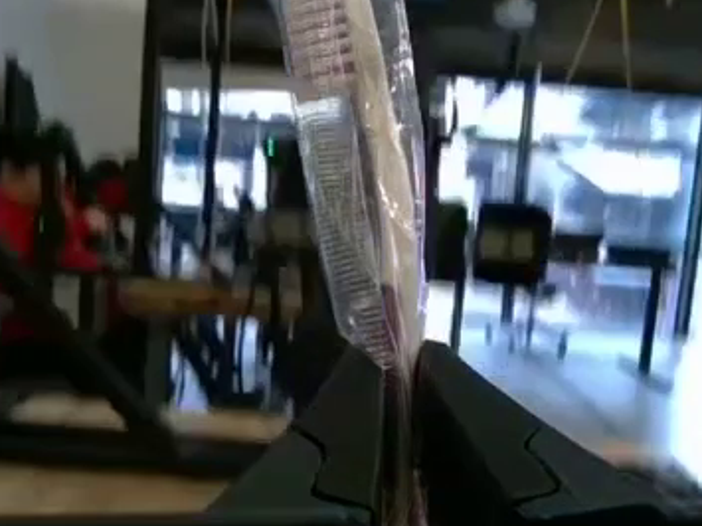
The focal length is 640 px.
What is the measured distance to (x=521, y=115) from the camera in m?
4.385

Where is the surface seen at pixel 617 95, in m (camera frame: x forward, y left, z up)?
(4.366, -1.813, 1.135)

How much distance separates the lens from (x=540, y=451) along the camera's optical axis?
0.223ft

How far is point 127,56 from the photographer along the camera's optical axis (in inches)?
140.39

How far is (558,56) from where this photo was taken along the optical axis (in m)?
4.351

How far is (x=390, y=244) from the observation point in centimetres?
10.0

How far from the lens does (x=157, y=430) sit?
600 millimetres

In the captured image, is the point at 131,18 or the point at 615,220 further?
the point at 615,220

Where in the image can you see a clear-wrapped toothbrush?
(354, 137)

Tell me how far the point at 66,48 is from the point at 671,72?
12.597 feet

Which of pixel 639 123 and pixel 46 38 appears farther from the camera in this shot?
pixel 639 123

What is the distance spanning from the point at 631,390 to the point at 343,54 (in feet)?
13.431

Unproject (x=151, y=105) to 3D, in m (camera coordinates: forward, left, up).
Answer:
(2.111, 0.658, 0.517)

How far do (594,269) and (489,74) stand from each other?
1504 millimetres

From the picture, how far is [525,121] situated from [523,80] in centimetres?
27.7

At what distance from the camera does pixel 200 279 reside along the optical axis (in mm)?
1763

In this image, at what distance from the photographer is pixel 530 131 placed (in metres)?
4.398

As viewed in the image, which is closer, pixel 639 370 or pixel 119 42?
pixel 119 42
